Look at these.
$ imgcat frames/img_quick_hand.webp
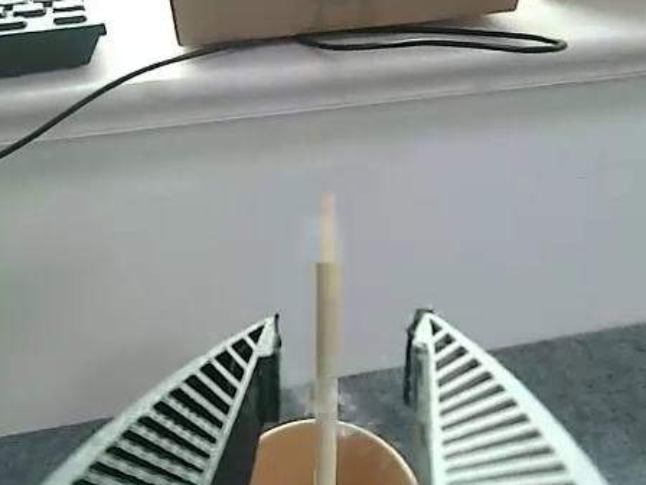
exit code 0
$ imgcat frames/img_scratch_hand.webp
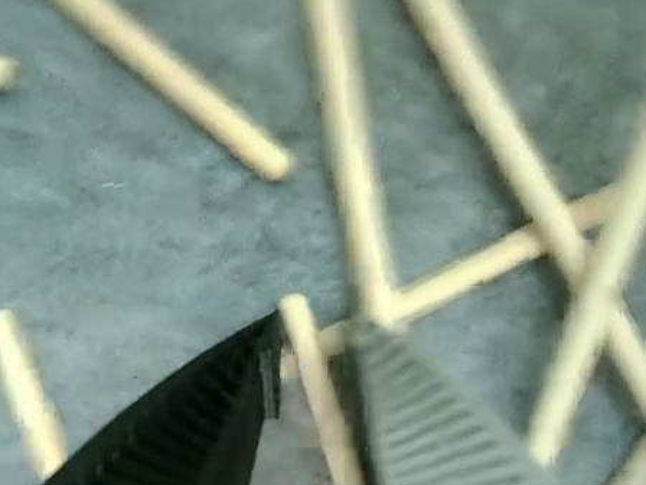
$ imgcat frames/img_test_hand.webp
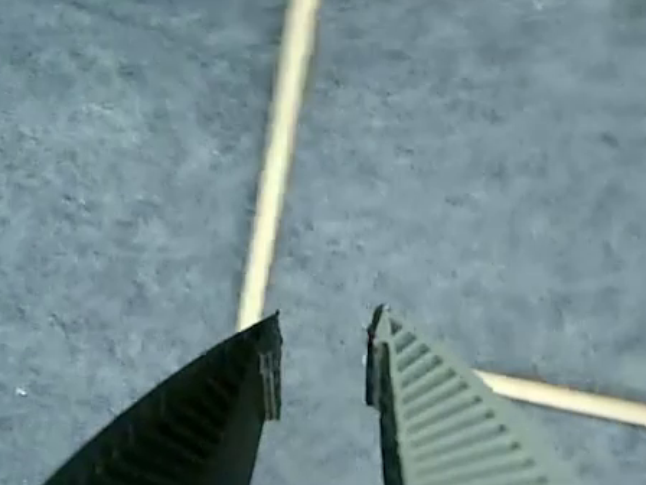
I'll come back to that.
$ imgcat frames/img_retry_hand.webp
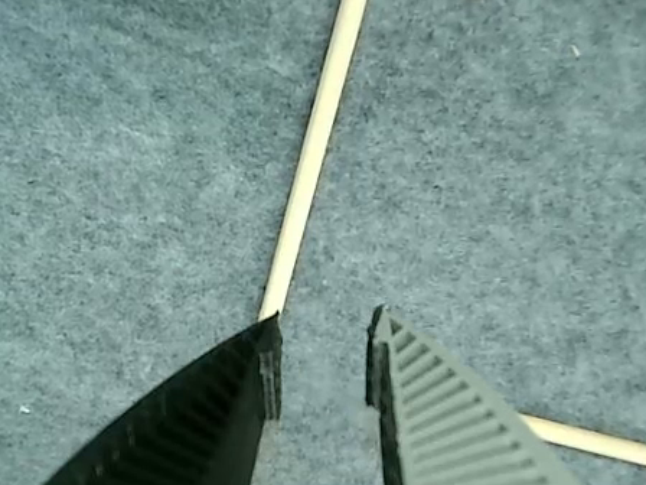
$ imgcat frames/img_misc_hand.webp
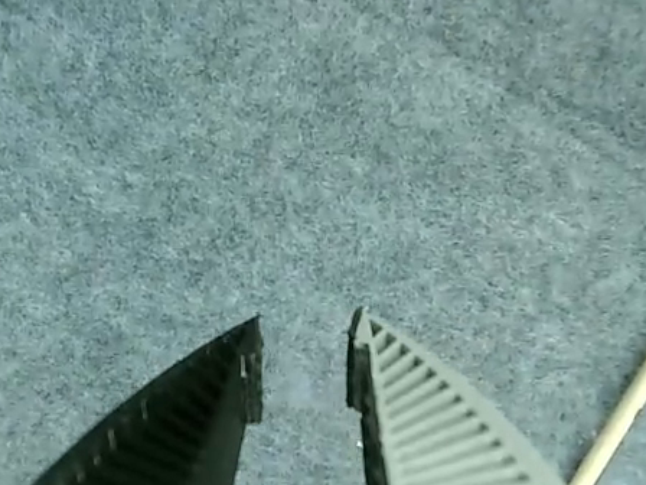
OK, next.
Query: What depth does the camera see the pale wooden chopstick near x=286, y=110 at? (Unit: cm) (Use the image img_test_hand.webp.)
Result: 15.5 centimetres.
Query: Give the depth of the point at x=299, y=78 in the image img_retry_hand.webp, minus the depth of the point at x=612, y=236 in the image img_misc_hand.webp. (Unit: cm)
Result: -3.8 centimetres.
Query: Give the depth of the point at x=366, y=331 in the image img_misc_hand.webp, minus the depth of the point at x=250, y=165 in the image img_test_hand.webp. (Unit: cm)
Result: -3.9 centimetres.
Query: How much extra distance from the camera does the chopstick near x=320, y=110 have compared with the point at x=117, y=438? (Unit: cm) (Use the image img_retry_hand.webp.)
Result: 5.8 centimetres.
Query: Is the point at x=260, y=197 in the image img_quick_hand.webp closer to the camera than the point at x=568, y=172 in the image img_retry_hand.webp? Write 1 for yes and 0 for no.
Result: 0
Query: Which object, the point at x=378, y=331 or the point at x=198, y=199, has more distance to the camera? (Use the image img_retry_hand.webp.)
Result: The point at x=198, y=199.
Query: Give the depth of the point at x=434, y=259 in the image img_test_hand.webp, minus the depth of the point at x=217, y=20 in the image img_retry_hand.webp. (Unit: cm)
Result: 2.5 centimetres.
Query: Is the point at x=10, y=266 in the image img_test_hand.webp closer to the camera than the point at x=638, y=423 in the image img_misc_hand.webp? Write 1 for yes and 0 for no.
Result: 1
